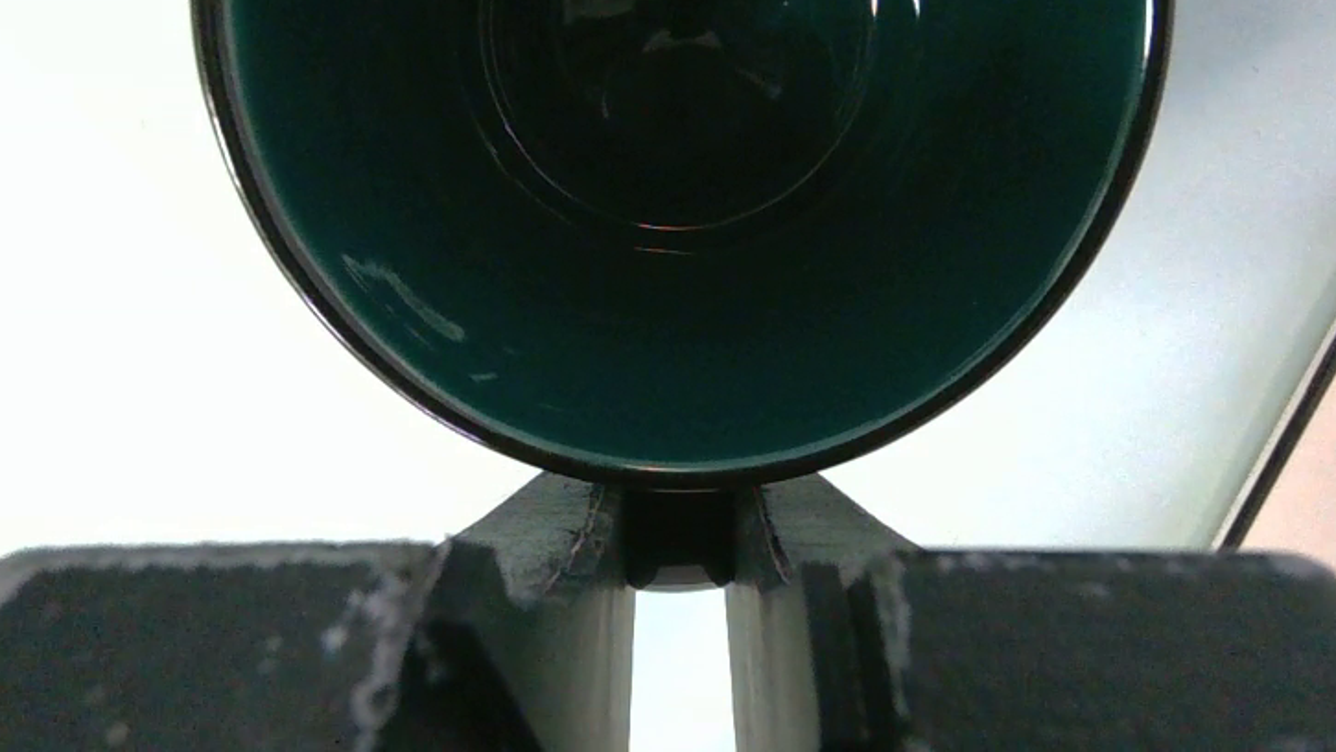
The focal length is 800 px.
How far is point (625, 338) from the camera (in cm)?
12.4
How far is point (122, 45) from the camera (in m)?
0.197
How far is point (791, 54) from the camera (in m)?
0.151
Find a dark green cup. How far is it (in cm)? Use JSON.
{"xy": [686, 129], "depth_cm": 15.4}
